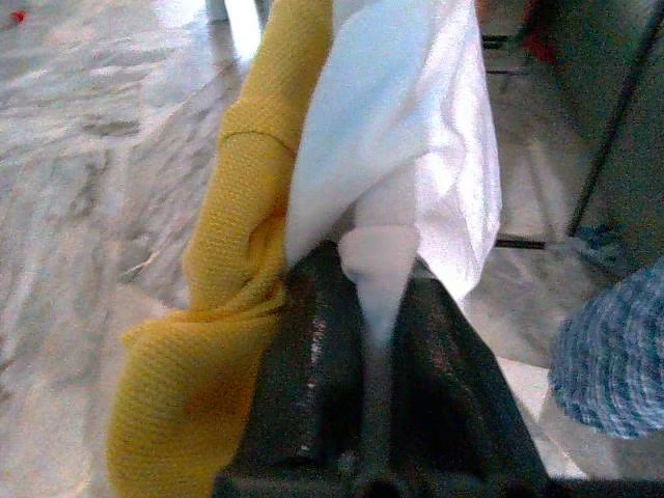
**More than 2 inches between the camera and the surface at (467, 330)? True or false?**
true

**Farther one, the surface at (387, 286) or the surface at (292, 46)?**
surface at (292, 46)

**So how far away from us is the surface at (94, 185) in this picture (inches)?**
39.2

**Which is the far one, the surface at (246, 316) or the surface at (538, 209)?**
surface at (538, 209)

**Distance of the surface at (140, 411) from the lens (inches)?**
2.5

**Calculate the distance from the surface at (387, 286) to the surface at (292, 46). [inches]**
2.5

